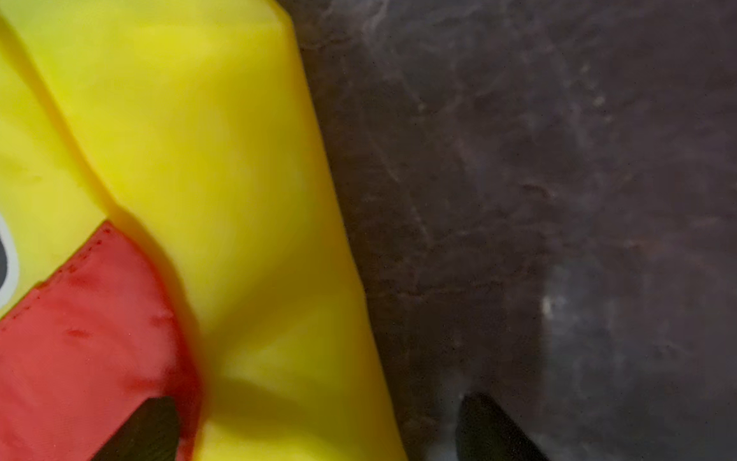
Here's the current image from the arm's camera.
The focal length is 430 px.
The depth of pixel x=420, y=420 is 11.4 centimetres.
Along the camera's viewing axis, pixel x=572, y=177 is 9.5 centimetres out.
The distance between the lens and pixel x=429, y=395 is 11.2 centimetres.
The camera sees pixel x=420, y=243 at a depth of 10.1 centimetres.
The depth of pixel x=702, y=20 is 8.5 centimetres.
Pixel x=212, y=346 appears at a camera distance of 9.5 centimetres.
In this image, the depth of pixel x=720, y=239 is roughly 9.6 centimetres.
